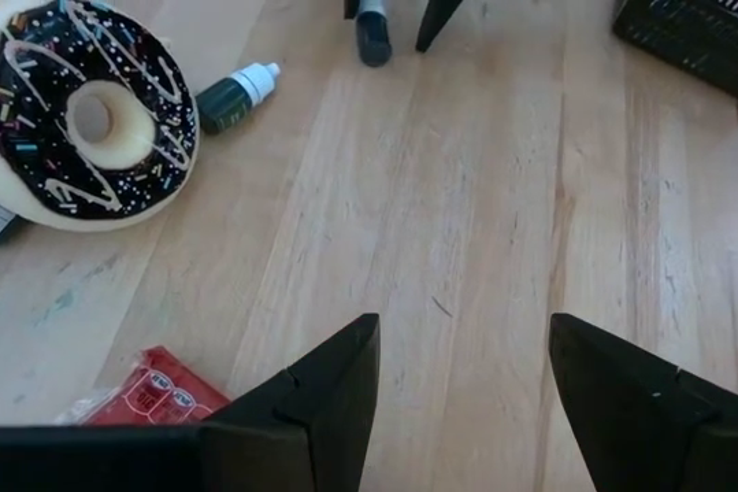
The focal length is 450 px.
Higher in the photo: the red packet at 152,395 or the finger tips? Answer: the finger tips
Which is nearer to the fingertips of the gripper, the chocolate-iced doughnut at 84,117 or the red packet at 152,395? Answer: red packet
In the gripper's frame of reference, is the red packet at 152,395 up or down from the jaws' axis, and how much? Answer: 45 mm down
